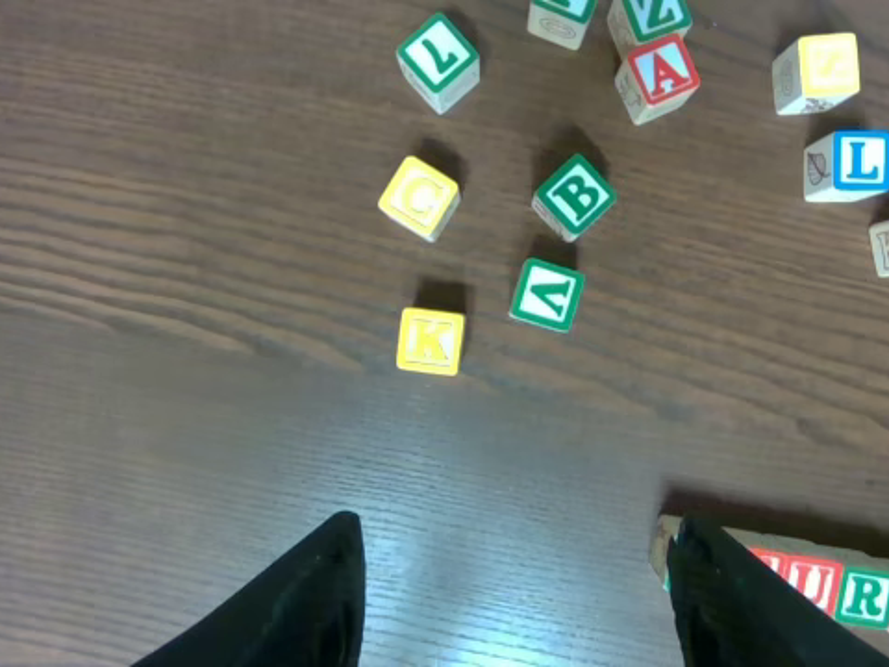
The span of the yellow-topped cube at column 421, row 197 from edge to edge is 3.4 centimetres.
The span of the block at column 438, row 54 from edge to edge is 3.3 centimetres.
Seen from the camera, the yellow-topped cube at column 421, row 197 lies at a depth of 29.3 centimetres.
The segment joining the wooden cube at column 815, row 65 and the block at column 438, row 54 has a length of 18.8 centimetres.
